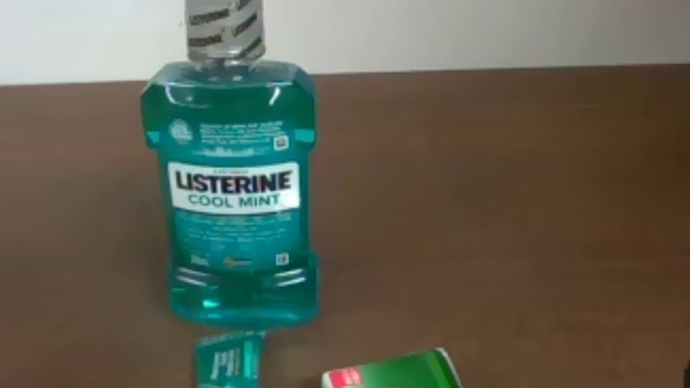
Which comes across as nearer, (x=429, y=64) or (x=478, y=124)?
(x=478, y=124)

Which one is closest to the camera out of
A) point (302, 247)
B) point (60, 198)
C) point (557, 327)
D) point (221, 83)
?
point (221, 83)

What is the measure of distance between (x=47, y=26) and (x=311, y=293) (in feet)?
1.27

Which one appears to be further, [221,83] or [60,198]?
[60,198]

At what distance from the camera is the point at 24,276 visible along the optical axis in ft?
1.24

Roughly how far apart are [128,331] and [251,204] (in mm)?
100

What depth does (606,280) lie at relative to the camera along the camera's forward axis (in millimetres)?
390

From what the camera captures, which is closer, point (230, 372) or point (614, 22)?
point (230, 372)

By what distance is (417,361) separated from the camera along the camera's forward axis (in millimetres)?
298

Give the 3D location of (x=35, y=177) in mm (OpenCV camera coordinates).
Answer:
(-214, -12, 463)

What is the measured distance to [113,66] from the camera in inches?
23.85

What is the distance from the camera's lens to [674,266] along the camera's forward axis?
40.3 cm

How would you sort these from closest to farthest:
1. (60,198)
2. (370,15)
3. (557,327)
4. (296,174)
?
1. (296,174)
2. (557,327)
3. (60,198)
4. (370,15)

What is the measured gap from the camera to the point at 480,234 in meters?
0.42

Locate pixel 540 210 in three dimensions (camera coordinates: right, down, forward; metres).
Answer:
(0.123, 0.010, 0.447)

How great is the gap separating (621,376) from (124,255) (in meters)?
0.27

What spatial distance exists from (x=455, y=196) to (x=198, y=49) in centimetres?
23.4

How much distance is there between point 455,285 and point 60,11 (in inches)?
16.32

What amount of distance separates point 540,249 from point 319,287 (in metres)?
0.13

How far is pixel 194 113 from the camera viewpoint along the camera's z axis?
28.2 cm

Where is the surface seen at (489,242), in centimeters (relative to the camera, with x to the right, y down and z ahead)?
(8.5, 2.8, 41.7)

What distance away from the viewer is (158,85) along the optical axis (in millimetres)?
282

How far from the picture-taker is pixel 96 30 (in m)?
0.58
